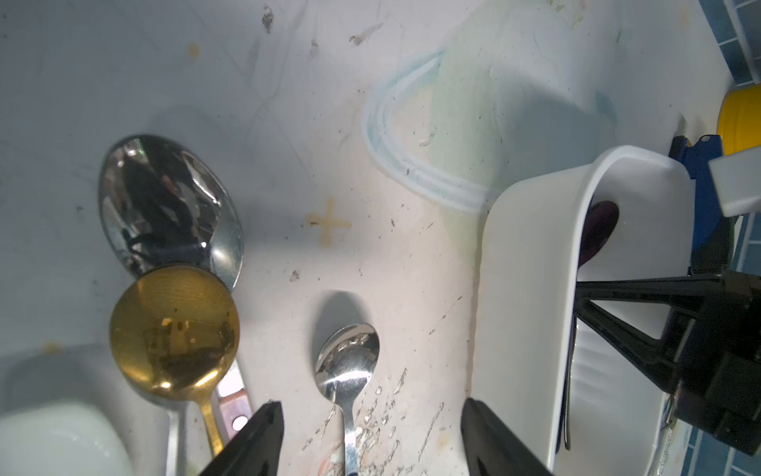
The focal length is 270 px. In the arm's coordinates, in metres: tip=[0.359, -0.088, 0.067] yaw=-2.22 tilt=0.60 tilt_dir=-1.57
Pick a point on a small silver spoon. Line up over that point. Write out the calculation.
Small silver spoon: at (348, 363)
Spot straight below the gripper: (339, 355)
Gap right in the image: about 0.004 m
Gap up in the image: about -0.003 m
Image right, in the arm's axes = (cos(yaw), sin(yaw)) = (cos(-2.22), sin(-2.22)) = (-0.605, -0.797)
Image up, in the arm's axes = (-sin(yaw), cos(yaw)) = (0.797, -0.605)
Move = gap right * image right + gap up * image up = 0.004 * (-0.605, -0.797) + (-0.003) * (0.797, -0.605) = (-0.005, -0.001) m
Target = tip + move = (0.359, -0.088) + (-0.005, -0.001) = (0.354, -0.089) m
Distance to move = sqrt((-0.005)^2 + (-0.001)^2) = 0.005 m
Lined up before the move (within 0.02 m)? 0.005 < 0.02, so yes
